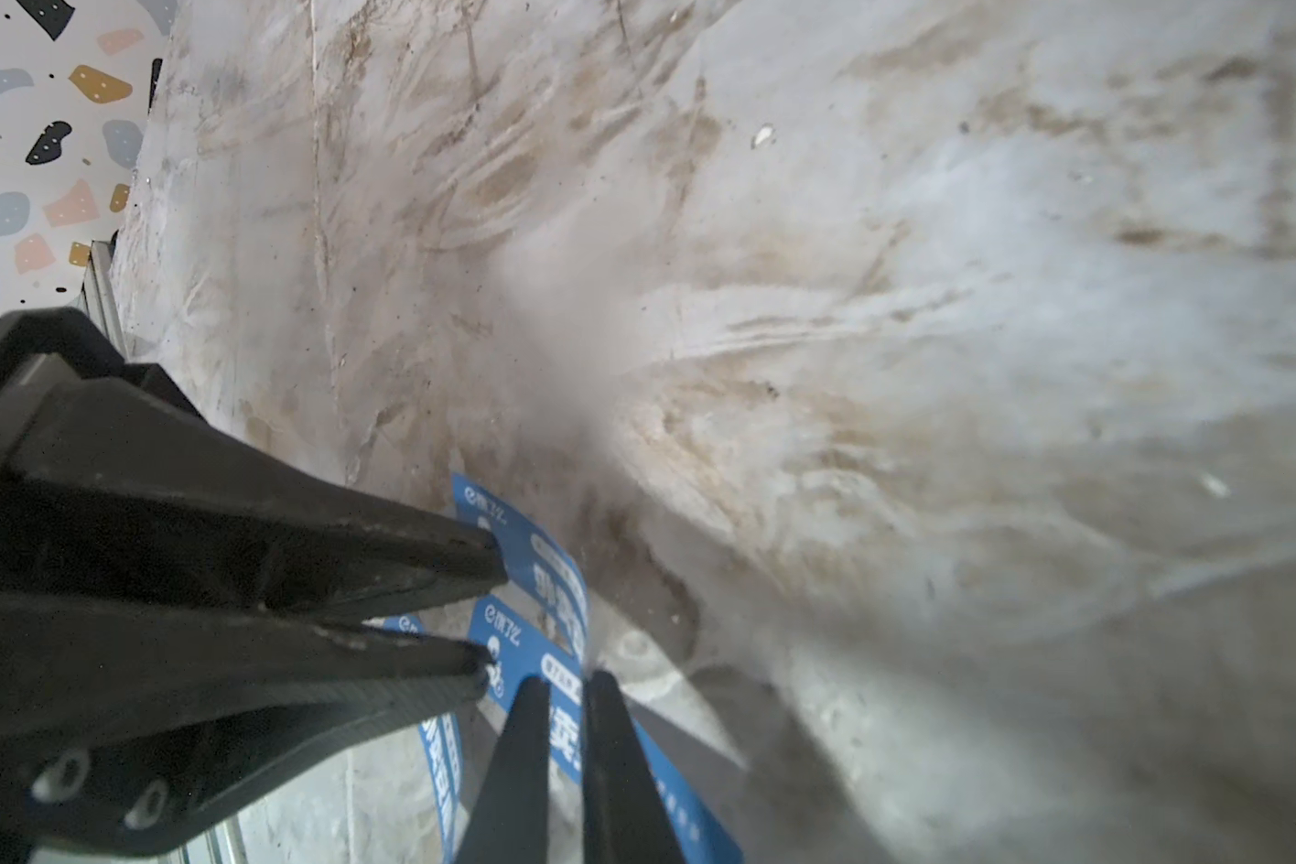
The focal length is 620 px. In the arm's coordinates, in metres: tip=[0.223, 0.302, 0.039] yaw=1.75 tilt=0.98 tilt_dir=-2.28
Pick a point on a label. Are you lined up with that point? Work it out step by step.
Label: at (561, 599)
Where the gripper would land if lowered straight down: (661, 679)
Gap right in the picture ~ -0.025 m
Gap up in the picture ~ 0.011 m
Picture right, in the arm's axes = (cos(yaw), sin(yaw)) = (cos(1.75), sin(1.75)) = (-0.178, 0.984)
Picture up, in the arm's axes = (-sin(yaw), cos(yaw)) = (-0.984, -0.178)
Move = gap right * picture right + gap up * picture up = -0.025 * (-0.178, 0.984) + 0.011 * (-0.984, -0.178) = (-0.006, -0.027) m
New position = tip + move = (0.223, 0.302) + (-0.006, -0.027) = (0.217, 0.275) m
Length of the move = sqrt((-0.006)**2 + (-0.027)**2) = 0.028 m
Lined up (within 0.02 m)? 0.028 >= 0.02, so no
